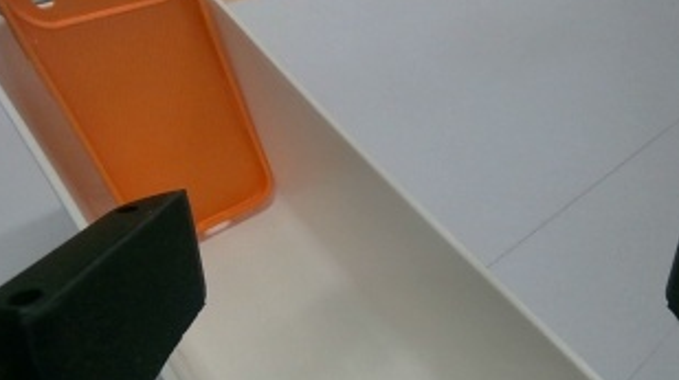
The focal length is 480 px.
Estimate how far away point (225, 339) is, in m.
0.226
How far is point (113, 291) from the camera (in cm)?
6.5
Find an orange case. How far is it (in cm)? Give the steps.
Pixel: (121, 45)
Endpoints: (73, 122), (220, 48)
Size in the image = sqrt((220 - 73)**2 + (122 - 48)**2) = 165 px
True size ~ 7.4 cm
Distance from the camera = focal length * true size / size in the image = 480 * 7.4 / 165 = 21.5 cm
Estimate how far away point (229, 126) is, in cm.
24.6
